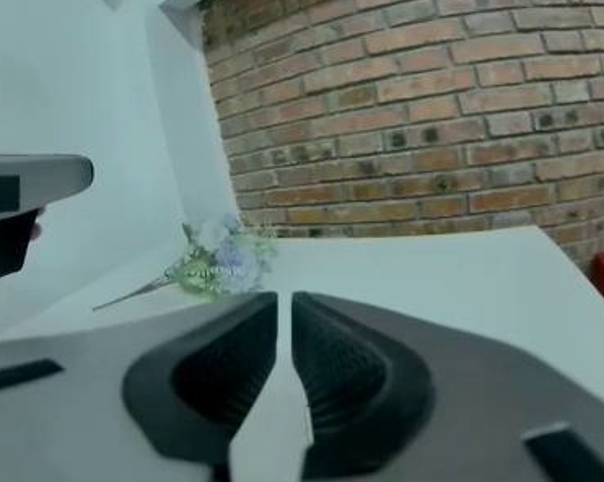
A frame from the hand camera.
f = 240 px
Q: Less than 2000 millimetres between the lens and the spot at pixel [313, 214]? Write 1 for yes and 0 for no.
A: 1
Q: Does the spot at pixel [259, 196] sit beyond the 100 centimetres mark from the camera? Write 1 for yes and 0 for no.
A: 0
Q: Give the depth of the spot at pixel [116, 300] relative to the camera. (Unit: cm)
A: 37.3 centimetres
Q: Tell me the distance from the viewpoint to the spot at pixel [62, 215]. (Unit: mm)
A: 427 millimetres
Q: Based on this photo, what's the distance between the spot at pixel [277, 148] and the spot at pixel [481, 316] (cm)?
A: 58.7 centimetres
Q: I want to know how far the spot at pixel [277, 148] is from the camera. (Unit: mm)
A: 644 millimetres
